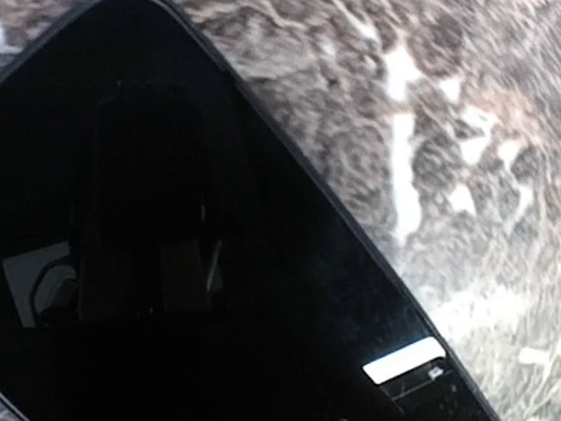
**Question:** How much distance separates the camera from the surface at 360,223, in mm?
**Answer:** around 94 mm

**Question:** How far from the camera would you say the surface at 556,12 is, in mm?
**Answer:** around 97 mm

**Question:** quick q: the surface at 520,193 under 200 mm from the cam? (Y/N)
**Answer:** Y

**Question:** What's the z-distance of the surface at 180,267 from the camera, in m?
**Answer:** around 0.085 m

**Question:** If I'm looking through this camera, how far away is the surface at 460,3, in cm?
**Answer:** around 9.2 cm

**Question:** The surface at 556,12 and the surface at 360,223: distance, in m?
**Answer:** around 0.070 m

